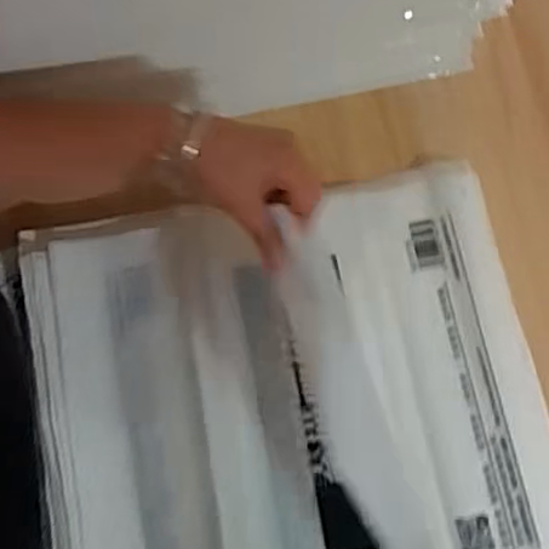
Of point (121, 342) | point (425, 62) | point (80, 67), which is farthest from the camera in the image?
point (425, 62)

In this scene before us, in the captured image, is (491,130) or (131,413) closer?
(131,413)

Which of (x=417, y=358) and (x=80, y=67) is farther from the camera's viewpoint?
(x=417, y=358)

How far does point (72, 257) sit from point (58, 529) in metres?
0.179

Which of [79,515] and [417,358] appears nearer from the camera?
[79,515]

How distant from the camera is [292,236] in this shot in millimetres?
483

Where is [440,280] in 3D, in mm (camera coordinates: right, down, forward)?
(128, 1, 599)

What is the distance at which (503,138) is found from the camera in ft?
2.111

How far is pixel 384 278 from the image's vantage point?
601 millimetres

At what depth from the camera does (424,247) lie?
60.1cm

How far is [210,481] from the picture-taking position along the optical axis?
53.9cm

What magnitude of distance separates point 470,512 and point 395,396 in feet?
0.297

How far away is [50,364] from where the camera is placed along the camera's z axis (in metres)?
0.549

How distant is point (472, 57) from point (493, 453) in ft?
1.019

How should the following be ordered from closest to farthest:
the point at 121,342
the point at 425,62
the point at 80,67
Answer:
the point at 80,67
the point at 121,342
the point at 425,62

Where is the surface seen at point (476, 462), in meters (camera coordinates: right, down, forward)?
(0.145, 0.130, 0.579)

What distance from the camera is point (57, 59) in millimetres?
482

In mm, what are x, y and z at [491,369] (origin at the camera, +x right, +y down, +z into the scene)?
(160, 66, 585)

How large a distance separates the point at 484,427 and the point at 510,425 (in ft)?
0.061

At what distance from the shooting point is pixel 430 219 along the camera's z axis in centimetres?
60.1

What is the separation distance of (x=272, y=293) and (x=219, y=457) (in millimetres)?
113

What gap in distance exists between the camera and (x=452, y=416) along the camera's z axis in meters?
0.585

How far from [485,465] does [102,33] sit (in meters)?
0.401
